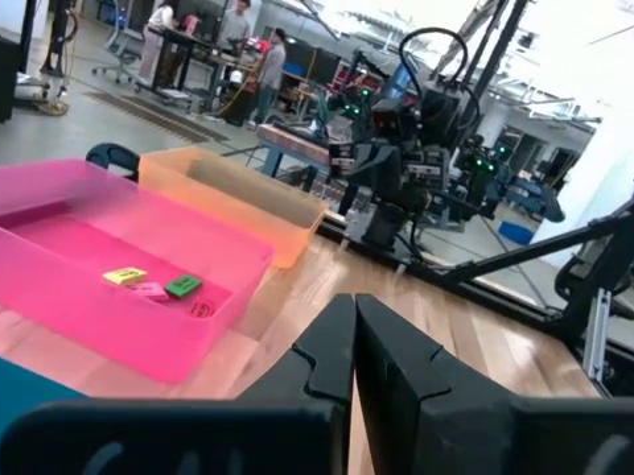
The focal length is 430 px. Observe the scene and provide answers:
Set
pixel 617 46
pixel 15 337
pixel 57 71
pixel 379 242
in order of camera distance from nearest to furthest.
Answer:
pixel 15 337
pixel 379 242
pixel 617 46
pixel 57 71

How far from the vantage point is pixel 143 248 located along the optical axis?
489mm

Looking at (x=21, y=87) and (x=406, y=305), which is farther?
(x=21, y=87)

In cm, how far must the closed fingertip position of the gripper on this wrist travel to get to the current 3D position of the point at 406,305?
53.8

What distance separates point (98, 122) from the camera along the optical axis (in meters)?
3.91

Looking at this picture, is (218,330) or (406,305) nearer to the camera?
(218,330)

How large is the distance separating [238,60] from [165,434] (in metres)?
5.07

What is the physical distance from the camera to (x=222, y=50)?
4.67m

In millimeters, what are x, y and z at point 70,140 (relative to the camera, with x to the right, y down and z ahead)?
(-1885, -743, 3279)

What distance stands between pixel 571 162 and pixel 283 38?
10.693 ft

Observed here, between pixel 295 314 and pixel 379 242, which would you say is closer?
pixel 295 314

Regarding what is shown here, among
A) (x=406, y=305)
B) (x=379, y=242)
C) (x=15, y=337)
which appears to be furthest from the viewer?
(x=379, y=242)

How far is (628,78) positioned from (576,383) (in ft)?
15.38

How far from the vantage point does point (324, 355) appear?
7.2 centimetres

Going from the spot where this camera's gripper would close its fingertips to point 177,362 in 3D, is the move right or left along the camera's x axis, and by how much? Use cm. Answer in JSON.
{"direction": "left", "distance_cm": 11.3}

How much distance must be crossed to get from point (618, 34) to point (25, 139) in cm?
520.7

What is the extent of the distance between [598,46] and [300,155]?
3934 mm

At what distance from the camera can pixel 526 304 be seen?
797 millimetres

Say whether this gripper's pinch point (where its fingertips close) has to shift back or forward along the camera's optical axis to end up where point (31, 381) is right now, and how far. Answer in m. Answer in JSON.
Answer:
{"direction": "forward", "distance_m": 0.096}

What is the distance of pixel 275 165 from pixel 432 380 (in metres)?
1.91

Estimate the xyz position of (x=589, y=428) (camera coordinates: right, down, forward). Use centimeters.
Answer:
(2.3, 1.6, 3.6)

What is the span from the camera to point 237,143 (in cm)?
457.5

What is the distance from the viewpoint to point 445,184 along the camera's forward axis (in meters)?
0.58

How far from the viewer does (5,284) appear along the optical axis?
324mm

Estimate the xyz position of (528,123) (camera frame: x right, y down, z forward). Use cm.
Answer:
(221.5, -119.3, 443.0)

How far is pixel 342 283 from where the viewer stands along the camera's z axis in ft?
2.02

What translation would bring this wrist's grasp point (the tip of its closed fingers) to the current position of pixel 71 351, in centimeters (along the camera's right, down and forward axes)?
(-19.3, 6.5, 20.7)
